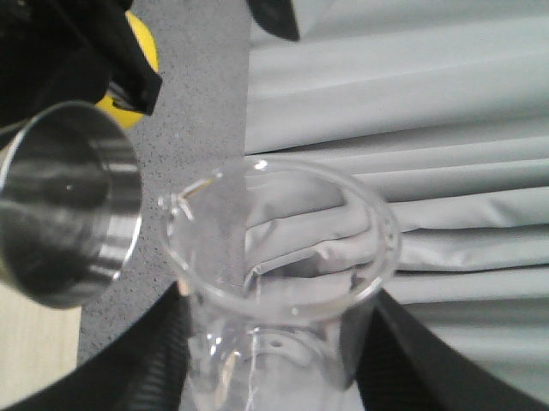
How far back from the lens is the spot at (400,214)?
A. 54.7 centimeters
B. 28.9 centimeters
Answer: A
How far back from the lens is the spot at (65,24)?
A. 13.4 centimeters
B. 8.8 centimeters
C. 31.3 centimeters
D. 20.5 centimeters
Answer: A
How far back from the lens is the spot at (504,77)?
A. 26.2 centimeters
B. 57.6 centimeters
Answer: B
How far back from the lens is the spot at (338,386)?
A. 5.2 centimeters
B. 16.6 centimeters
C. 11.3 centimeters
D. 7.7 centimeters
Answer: C
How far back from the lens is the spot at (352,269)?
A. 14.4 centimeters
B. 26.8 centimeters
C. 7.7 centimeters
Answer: A
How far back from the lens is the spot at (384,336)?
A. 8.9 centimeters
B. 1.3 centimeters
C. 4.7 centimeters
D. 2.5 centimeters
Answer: A
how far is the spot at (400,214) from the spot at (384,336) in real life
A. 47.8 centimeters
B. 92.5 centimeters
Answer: A
